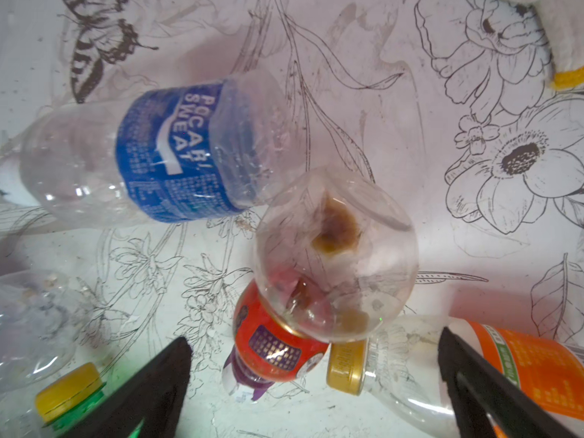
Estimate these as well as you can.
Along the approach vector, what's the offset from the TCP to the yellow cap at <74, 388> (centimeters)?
3.1 centimeters
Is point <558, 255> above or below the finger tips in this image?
Above
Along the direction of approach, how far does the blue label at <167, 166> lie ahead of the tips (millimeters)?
43 millimeters
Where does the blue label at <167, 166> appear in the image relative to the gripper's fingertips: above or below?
Above
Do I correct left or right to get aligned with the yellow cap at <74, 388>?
Left
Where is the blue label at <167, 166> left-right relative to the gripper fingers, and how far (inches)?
2.6 inches to the left
